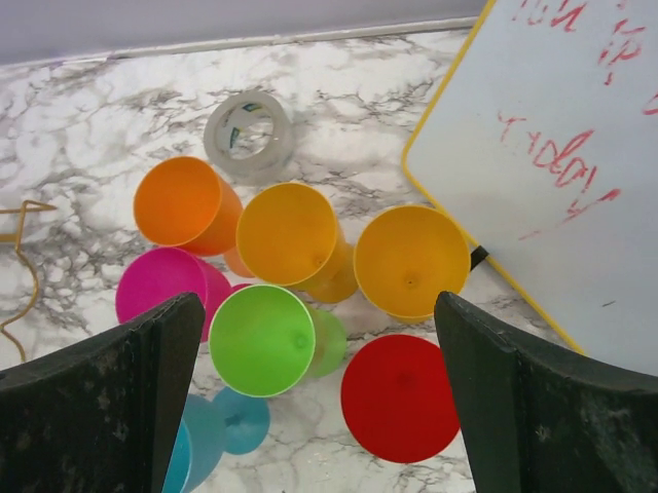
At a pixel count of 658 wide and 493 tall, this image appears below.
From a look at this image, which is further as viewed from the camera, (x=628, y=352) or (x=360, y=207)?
(x=360, y=207)

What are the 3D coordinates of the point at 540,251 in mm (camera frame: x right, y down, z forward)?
(193, 2, 371)

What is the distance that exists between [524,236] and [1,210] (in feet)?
2.355

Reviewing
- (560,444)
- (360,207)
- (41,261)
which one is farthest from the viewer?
(41,261)

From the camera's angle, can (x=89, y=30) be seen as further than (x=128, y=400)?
Yes

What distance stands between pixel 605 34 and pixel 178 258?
1.233 ft

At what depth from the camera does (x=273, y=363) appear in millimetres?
368

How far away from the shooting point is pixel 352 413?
0.901ft

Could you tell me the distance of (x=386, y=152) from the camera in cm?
49.6

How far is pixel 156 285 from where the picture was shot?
1.208ft

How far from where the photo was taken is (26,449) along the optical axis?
6.5cm

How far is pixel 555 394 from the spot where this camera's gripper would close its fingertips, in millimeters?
93

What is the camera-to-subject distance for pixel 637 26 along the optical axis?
0.273 meters

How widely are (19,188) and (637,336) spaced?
79.8 centimetres

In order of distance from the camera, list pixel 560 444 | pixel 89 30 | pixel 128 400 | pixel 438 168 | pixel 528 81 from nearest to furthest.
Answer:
pixel 560 444
pixel 128 400
pixel 528 81
pixel 438 168
pixel 89 30

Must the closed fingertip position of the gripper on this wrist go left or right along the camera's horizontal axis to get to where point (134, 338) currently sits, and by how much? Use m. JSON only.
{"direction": "left", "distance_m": 0.043}

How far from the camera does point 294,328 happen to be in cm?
39.9

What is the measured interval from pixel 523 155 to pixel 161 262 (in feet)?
1.097

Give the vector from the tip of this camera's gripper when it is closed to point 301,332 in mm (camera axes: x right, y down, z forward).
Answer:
(-25, 64, 256)

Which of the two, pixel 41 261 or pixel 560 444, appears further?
pixel 41 261

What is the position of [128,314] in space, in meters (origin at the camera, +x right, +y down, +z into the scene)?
(-0.172, 0.055, 0.337)

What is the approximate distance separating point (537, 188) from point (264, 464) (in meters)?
0.395

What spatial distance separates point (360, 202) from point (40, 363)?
0.421m

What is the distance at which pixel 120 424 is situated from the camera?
93mm

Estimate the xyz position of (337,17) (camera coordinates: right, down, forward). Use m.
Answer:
(0.008, -0.314, 0.542)

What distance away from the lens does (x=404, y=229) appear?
0.319 meters

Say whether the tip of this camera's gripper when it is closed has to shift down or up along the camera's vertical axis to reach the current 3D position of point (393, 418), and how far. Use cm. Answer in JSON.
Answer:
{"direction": "down", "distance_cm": 9.4}
